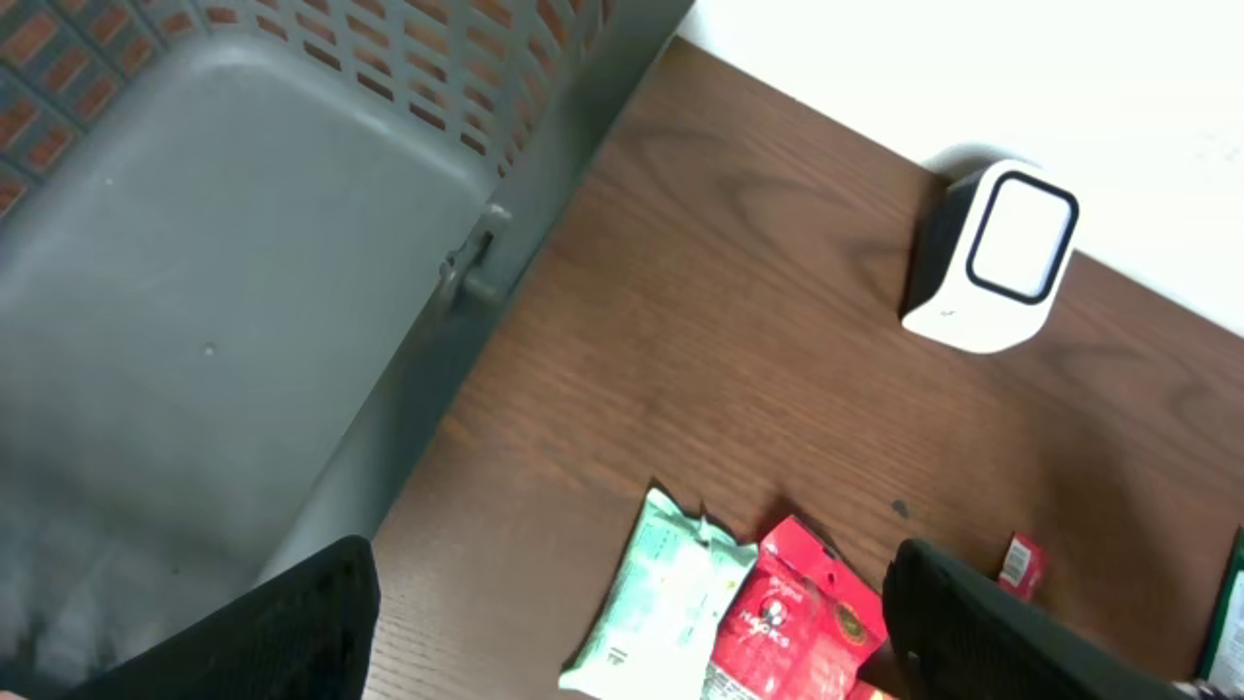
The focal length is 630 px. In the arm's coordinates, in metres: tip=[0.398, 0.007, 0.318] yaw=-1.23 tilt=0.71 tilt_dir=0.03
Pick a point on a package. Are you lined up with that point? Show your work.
Package: pixel (685, 570)
Where the gripper would land if lowered straight down: (495, 506)
Offset right in the picture ≈ 0.118 m
Offset up in the picture ≈ -0.039 m
Picture right, in the arm's axes = (cos(yaw), sin(yaw)) = (cos(-1.23), sin(-1.23)) = (0.334, -0.942)
Picture up, in the arm's axes = (-sin(yaw), cos(yaw)) = (0.942, 0.334)
Move = offset right * picture right + offset up * picture up = 0.118 * (0.334, -0.942) + (-0.039) * (0.942, 0.334) = (0.003, -0.124) m
Goal = tip + move = (0.398, 0.007) + (0.003, -0.124) = (0.401, -0.117) m
Distance to move = sqrt(0.003^2 + (-0.124)^2) = 0.124 m
Lined up (within 0.02 m)? 0.124 >= 0.02, so no
